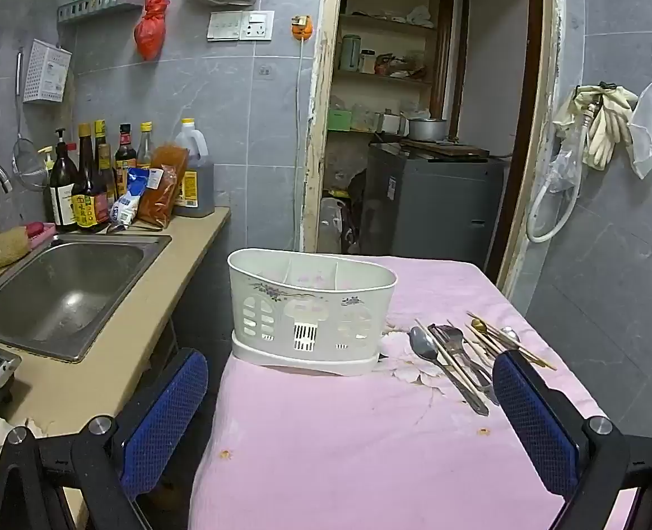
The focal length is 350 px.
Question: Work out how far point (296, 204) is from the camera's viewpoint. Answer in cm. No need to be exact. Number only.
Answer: 95

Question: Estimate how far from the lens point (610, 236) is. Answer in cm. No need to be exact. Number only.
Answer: 74

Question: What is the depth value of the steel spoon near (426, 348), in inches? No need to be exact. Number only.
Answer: 18

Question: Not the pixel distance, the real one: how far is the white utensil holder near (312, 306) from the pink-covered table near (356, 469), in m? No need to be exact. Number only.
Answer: 0.17

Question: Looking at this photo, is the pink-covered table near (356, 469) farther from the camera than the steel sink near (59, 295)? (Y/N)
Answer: N

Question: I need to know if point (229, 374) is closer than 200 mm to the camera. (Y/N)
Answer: N

